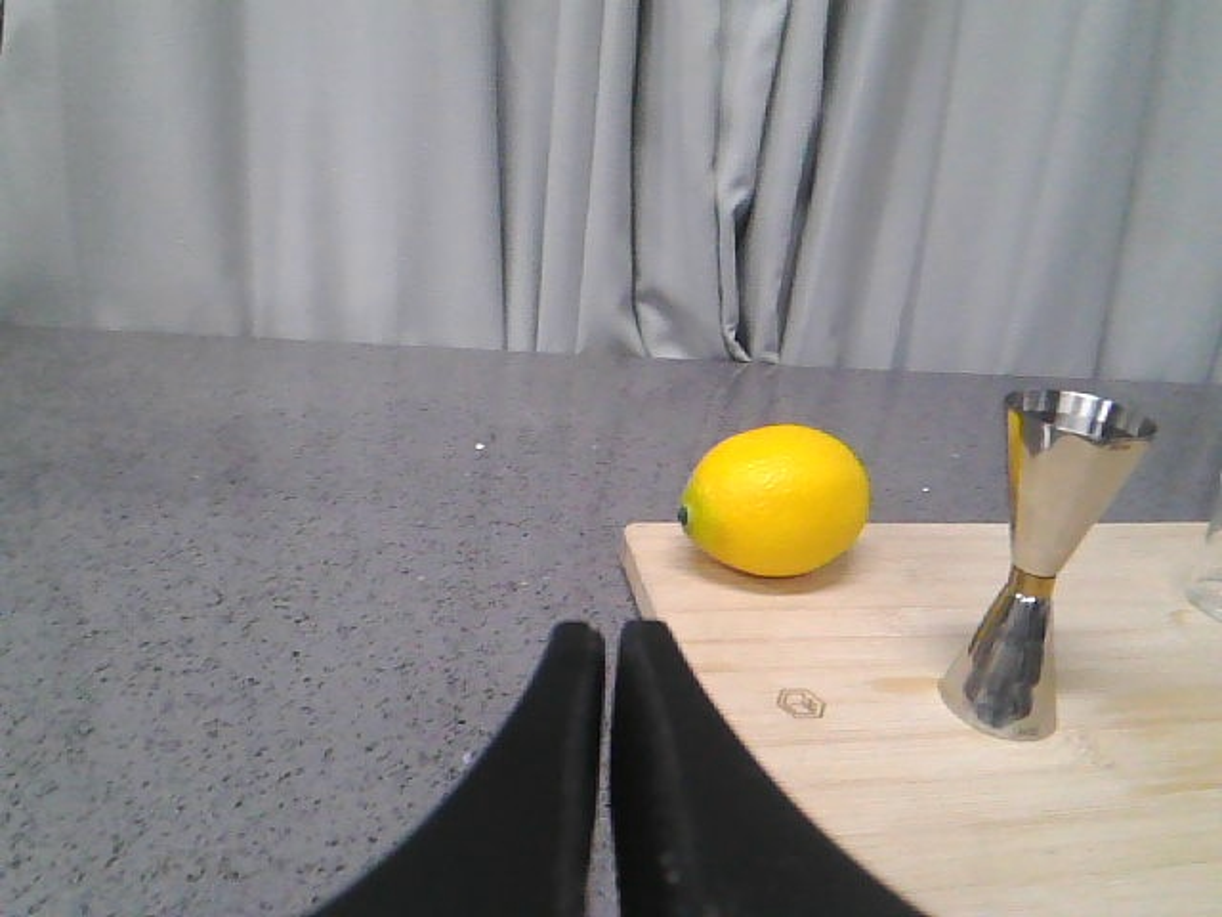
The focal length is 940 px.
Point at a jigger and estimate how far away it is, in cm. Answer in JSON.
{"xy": [1075, 444], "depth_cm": 29.9}
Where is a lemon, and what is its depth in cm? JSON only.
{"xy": [774, 505], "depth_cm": 38.8}
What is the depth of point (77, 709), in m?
0.33
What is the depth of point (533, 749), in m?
0.08
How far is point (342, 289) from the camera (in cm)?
74.4
